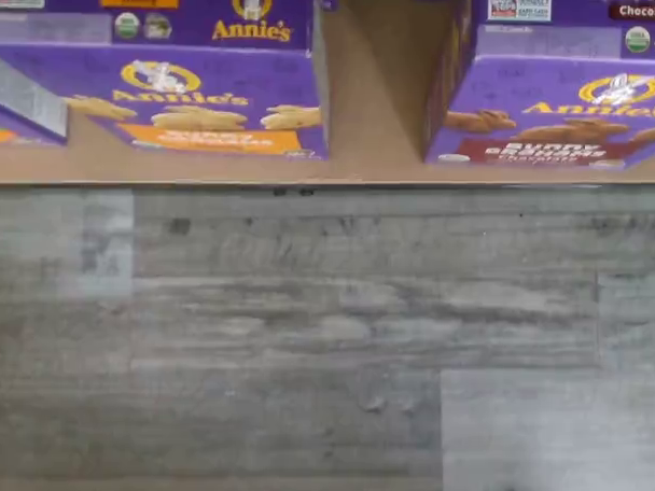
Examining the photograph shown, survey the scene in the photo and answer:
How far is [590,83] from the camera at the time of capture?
28.2 cm

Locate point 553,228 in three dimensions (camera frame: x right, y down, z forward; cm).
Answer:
(18.2, -1.3, 52.2)

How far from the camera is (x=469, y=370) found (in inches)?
20.24

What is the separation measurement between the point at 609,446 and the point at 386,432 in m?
0.174

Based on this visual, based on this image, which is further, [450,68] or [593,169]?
[593,169]

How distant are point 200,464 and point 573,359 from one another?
1.007ft

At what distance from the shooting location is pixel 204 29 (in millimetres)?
266

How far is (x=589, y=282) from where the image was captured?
0.517m

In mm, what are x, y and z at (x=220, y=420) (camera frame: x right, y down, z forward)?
(-85, 139, 518)

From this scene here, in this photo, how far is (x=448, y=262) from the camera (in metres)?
0.523

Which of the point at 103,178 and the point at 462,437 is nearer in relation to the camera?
the point at 103,178

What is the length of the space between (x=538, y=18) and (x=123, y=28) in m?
0.166

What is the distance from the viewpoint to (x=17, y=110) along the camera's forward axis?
39.9 centimetres

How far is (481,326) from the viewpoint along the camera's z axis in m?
0.517

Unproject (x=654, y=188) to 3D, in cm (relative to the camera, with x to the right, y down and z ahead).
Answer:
(26.2, -4.5, 52.1)

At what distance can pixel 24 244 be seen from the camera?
1.759 ft

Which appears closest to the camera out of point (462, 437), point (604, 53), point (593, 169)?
point (604, 53)

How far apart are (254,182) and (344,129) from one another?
7.4 centimetres

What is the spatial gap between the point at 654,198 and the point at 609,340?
0.120 metres

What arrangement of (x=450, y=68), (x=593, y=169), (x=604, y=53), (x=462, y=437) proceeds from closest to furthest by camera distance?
(x=604, y=53), (x=450, y=68), (x=593, y=169), (x=462, y=437)

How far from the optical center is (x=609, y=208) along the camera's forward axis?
52.1 centimetres

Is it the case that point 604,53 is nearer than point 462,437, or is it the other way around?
point 604,53

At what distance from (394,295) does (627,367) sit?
0.627ft
